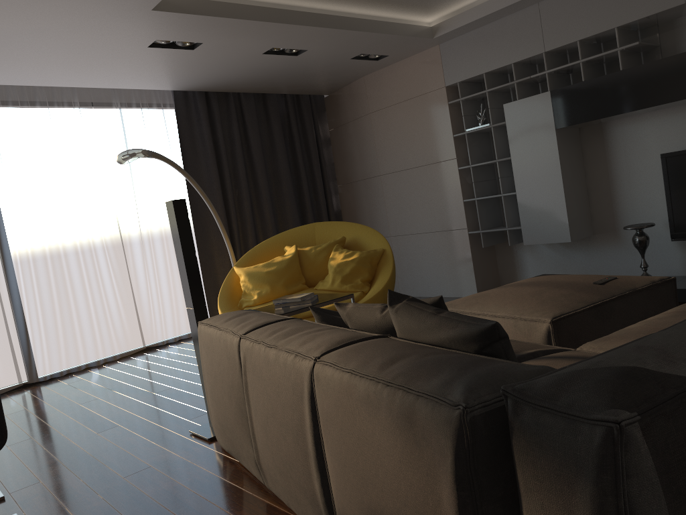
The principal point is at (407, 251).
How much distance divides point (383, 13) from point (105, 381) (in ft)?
12.8

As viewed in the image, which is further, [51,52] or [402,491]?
[51,52]

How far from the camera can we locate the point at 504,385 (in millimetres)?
1115

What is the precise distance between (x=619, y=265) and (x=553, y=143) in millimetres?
1220

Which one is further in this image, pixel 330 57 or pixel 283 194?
pixel 283 194

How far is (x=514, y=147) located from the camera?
5276 millimetres

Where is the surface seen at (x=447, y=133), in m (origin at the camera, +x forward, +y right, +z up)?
(5.81, 0.40, 1.16)

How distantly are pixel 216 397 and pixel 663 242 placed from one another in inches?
149

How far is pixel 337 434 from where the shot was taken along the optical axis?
159 centimetres

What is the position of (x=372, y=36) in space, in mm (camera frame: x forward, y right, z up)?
(5061, -299, 1845)

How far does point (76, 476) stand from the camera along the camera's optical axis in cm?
289

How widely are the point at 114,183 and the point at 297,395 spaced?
190 inches

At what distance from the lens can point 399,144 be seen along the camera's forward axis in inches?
249

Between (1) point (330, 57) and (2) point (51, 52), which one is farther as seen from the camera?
(1) point (330, 57)

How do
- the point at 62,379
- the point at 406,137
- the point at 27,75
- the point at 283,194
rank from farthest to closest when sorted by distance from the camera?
the point at 283,194 > the point at 406,137 > the point at 62,379 > the point at 27,75

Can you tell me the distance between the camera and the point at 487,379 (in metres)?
1.22

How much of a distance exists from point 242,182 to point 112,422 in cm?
330

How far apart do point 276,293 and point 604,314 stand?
274 cm

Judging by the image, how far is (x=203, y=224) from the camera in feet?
20.1

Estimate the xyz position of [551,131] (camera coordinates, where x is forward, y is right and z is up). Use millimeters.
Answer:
(4983, 1212, 1013)

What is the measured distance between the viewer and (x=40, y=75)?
4.64 metres

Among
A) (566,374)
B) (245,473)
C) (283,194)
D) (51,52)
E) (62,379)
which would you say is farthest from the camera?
(283,194)

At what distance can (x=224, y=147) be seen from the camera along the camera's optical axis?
6285mm
